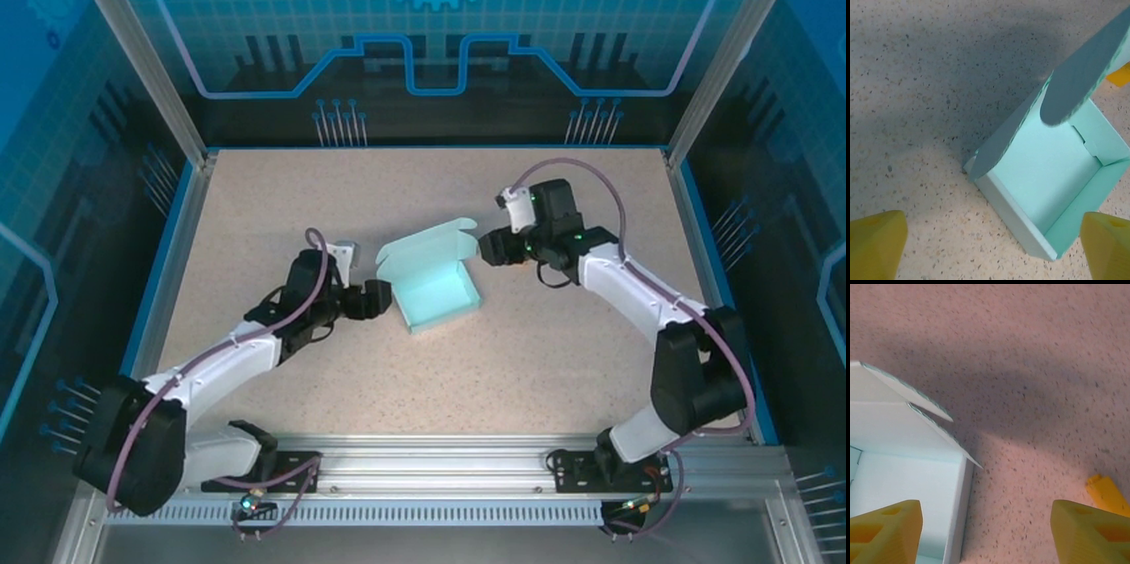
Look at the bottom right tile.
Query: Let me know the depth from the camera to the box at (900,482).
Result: Approximately 25.6 cm.
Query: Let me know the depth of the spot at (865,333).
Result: Approximately 34.9 cm.
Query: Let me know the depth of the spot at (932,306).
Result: Approximately 34.3 cm.
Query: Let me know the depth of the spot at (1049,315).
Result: Approximately 29.9 cm.
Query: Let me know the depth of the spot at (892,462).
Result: Approximately 26.6 cm.
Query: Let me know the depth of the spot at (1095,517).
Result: Approximately 7.4 cm.
